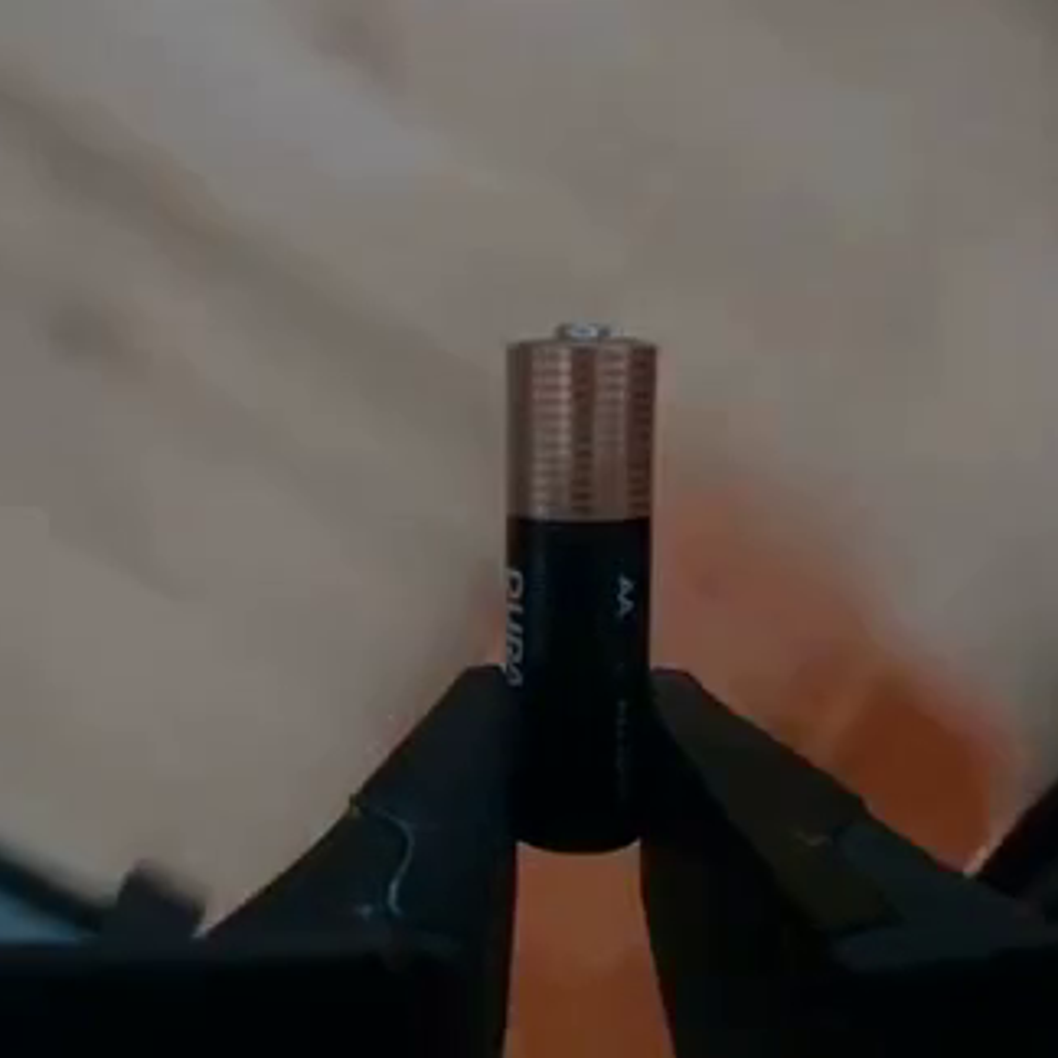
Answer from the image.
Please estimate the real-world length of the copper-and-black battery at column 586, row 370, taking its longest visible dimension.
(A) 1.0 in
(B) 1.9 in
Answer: (B) 1.9 in
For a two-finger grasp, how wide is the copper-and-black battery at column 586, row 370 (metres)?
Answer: 0.013 m
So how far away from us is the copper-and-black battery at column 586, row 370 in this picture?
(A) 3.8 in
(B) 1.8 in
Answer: (A) 3.8 in
